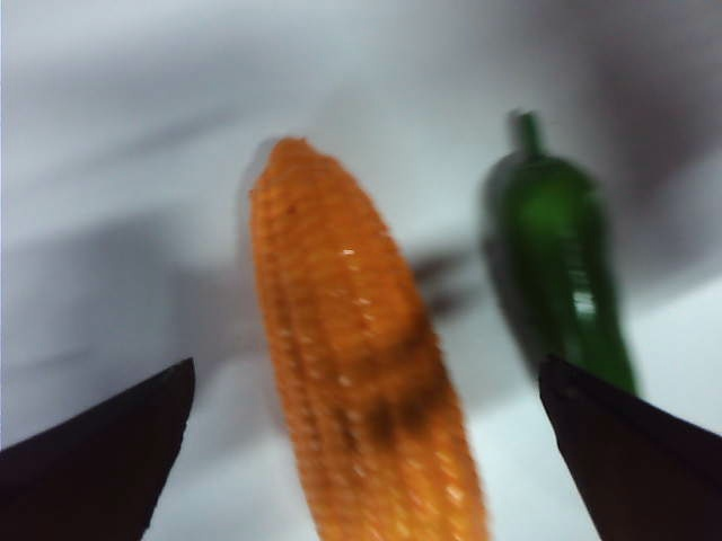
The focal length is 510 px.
### I'd like to know the vertical offset, gripper frame, from my fingers' line to the corn at pixel 375,419. (in mm) Positive means up.
-11

